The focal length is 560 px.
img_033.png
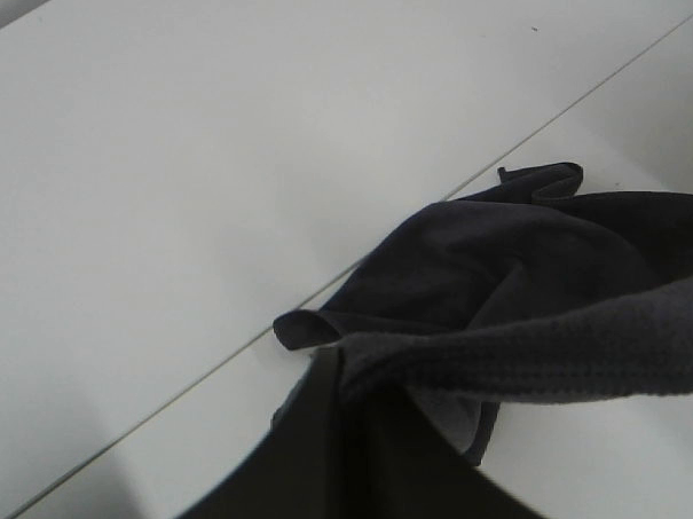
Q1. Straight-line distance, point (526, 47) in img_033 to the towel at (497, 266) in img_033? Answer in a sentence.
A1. The straight-line distance between point (526, 47) in img_033 and the towel at (497, 266) in img_033 is 26.5 cm.

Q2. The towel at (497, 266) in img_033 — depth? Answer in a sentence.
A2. The distance between the camera and the towel at (497, 266) in img_033 comes out to 45.5 cm.

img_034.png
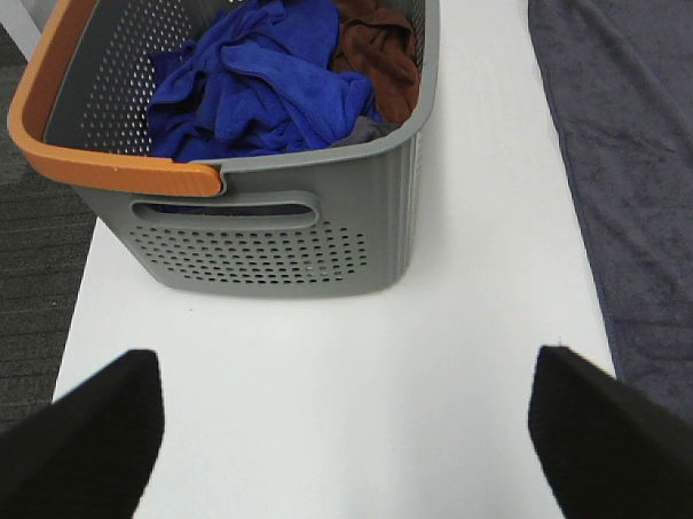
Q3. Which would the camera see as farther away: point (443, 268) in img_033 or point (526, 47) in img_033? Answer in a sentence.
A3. Of point (443, 268) in img_033 and point (526, 47) in img_033, the one sitting further away is point (526, 47) in img_033.

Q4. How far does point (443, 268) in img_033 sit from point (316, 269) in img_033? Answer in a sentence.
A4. Measured point to point, point (316, 269) in img_033 and point (443, 268) in img_033 are 11.7 cm apart.

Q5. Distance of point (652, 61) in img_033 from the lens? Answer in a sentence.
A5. The distance from the camera to point (652, 61) in img_033 is 54.7 cm.

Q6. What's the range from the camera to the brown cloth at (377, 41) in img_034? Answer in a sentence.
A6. The camera sees the brown cloth at (377, 41) in img_034 at a depth of 56.3 cm.

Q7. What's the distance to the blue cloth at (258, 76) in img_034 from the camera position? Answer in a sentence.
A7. Looking through the camera, the blue cloth at (258, 76) in img_034 is about 47.7 cm away.

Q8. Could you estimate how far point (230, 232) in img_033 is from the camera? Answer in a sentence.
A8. The z-distance from the camera to point (230, 232) in img_033 is 54.4 cm.

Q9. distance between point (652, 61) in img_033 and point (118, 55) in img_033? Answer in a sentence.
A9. Point (118, 55) in img_033 lies at a distance from point (652, 61) in img_033 of about 58.9 cm.

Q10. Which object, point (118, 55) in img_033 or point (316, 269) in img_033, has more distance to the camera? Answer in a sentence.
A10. Depth comparison of point (118, 55) in img_033 and point (316, 269) in img_033: the farther is point (118, 55) in img_033.

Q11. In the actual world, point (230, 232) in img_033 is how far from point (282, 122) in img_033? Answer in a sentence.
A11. The estimated distance from point (282, 122) in img_033 to point (230, 232) in img_033 is 13.5 cm.

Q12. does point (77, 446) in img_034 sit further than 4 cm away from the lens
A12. yes

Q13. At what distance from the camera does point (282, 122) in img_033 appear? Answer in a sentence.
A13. From the lens, point (282, 122) in img_033 is about 59.3 cm away.

